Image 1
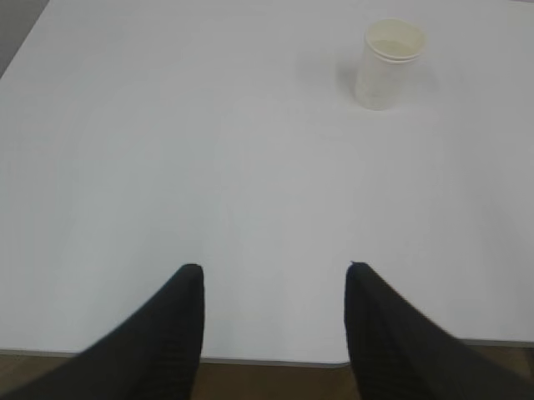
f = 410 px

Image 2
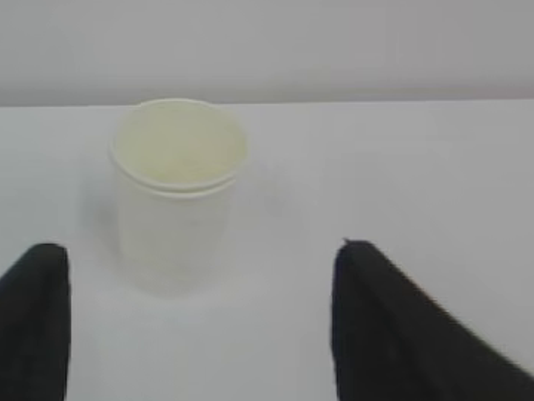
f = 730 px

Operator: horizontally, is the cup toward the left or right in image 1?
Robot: Right
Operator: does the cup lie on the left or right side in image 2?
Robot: Left
